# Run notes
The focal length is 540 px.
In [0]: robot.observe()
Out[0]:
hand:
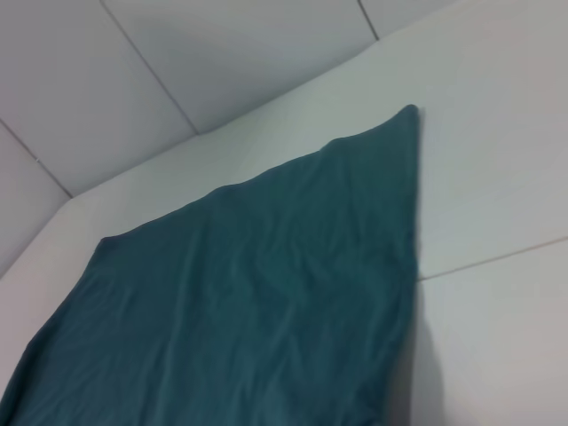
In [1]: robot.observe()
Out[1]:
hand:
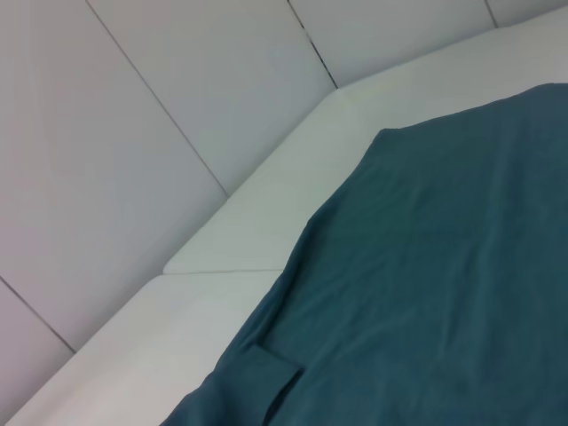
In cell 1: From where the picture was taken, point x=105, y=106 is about 0.896 meters away.
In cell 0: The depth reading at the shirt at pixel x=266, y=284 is 0.510 meters.
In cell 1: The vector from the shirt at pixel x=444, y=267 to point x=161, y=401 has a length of 0.320 meters.
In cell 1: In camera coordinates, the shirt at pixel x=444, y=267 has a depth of 0.471 meters.
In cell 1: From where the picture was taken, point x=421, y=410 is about 0.361 meters away.
